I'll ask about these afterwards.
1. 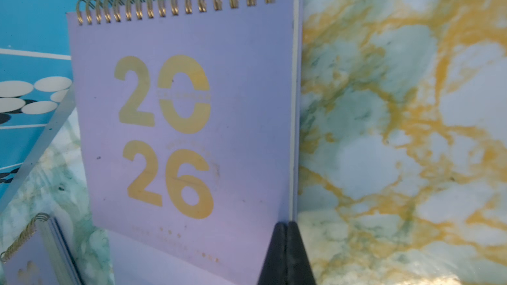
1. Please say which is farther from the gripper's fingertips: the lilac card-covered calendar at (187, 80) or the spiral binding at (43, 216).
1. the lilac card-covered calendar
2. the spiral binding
2. the spiral binding
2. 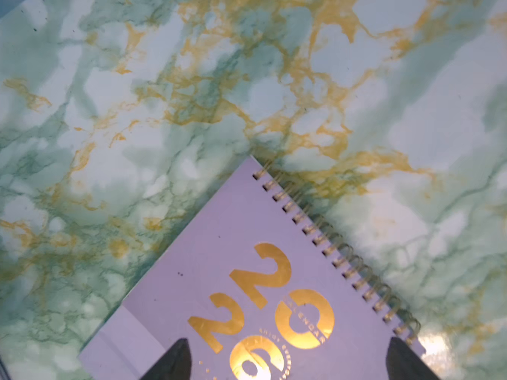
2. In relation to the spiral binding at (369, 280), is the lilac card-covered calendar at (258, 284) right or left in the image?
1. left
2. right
1. left
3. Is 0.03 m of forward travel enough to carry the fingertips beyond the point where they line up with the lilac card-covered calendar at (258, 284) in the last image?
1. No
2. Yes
1. No
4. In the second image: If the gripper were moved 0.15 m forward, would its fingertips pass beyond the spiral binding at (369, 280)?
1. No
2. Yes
2. Yes
